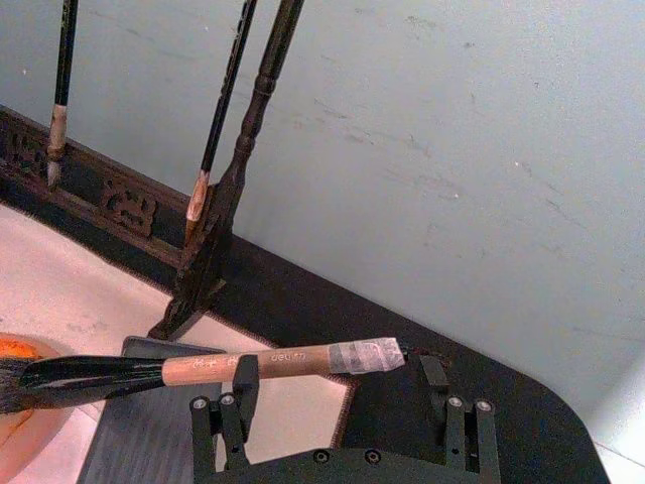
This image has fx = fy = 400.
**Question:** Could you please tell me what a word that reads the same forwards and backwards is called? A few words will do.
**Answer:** It's called a palindrome.

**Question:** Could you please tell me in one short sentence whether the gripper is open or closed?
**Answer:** The gripper is open, with its two jaws spread apart.

**Question:** What distance separates the handle @ (293, 361) from the camera? Reply in plain English.
**Answer:** From the lens, the handle @ (293, 361) is about 18.4 centimeters away.

**Question:** What distance separates pixel (292, 409) from the camera? Reply in plain English.
**Answer:** The distance from the camera to pixel (292, 409) comes out to 29.6 centimeters.

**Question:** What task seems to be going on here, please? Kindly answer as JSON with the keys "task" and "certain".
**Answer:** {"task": "possibly picking up or putting down a large brush near a brush stand", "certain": false}

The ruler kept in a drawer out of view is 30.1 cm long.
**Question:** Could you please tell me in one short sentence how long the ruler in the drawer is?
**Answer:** The ruler in the drawer is 30.1 cm long.

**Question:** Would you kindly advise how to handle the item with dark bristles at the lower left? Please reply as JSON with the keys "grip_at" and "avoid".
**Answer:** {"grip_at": "the wooden handle, with a gentle and steady hold", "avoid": "squeezing or bending the bristles"}

**Question:** Length of the straight line joining pixel (333, 140) and the handle @ (293, 361)? Reply in plain English.
**Answer:** The actual distance between pixel (333, 140) and the handle @ (293, 361) is close to 29.6 centimeters.

